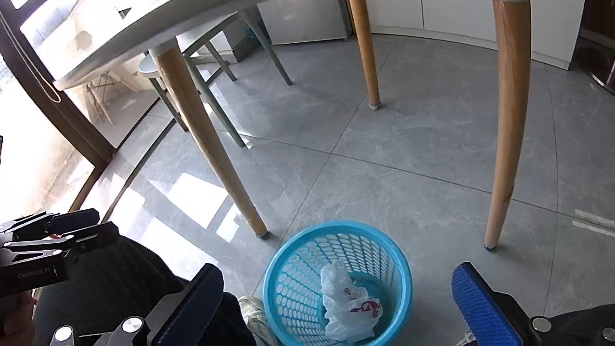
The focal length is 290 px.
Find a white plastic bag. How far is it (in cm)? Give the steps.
Location: (353, 314)
Edges: (323, 303), (377, 298)
Span in the image = sqrt((377 - 323)^2 + (303 - 298)^2) = 54 px
True span: about 11.6 cm
Depth = focal length * true span / span in the image = 290 * 11.6 / 54 = 62.3 cm
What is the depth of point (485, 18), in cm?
101.7
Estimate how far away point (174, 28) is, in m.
0.078
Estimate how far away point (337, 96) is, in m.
1.163
